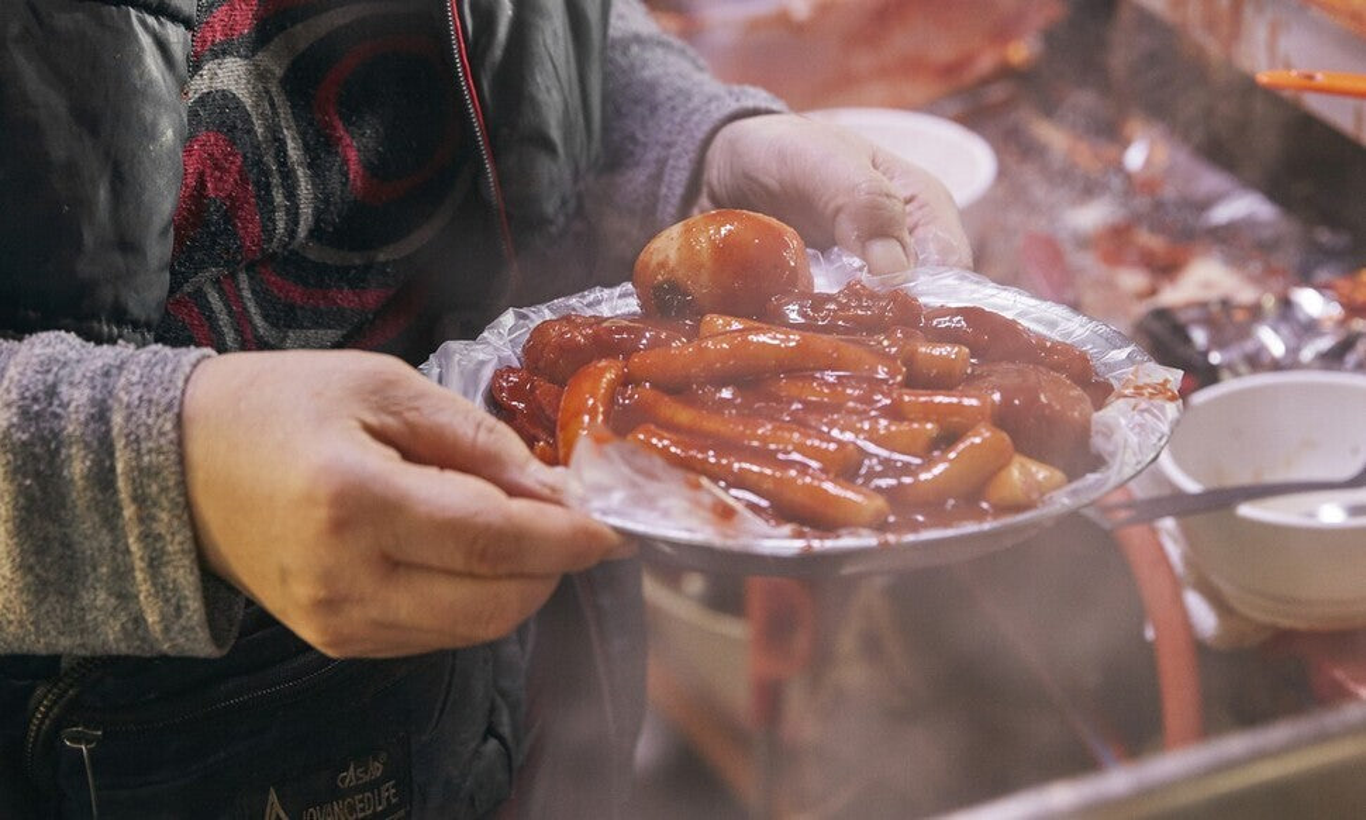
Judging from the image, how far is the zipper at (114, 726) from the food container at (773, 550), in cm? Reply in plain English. The zipper at (114, 726) and the food container at (773, 550) are 24.0 centimeters apart.
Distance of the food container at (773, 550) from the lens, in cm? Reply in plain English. The camera is separated from the food container at (773, 550) by 52.9 centimeters.
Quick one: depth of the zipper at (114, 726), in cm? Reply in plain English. The camera sees the zipper at (114, 726) at a depth of 59.0 centimeters.
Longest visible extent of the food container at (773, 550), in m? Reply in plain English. The overall length of the food container at (773, 550) works out to 0.236 meters.
